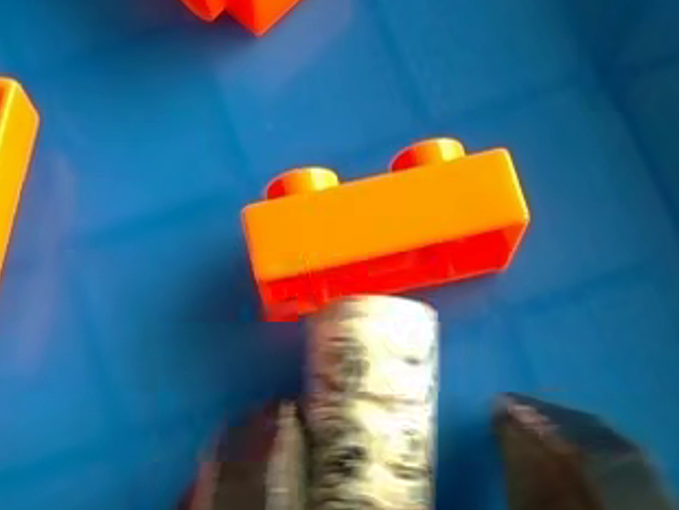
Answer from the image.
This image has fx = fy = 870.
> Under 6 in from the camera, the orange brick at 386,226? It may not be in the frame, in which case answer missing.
yes
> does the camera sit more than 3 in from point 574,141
yes
